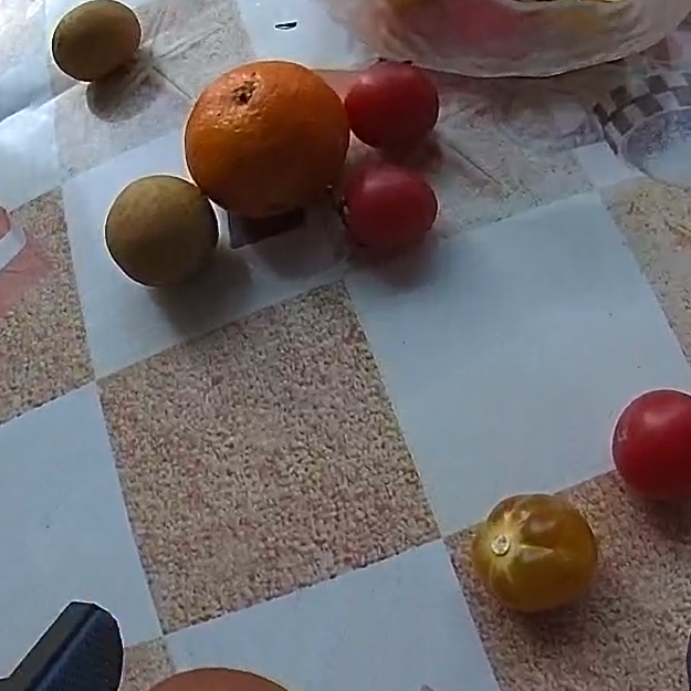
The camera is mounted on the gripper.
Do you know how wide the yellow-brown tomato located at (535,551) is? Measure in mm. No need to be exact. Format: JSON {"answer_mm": 23}
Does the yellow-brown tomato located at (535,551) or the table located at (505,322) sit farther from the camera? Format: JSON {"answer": "table"}
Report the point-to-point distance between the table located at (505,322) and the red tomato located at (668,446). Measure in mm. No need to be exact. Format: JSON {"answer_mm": 47}
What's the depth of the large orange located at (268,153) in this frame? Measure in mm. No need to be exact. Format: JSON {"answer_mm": 137}
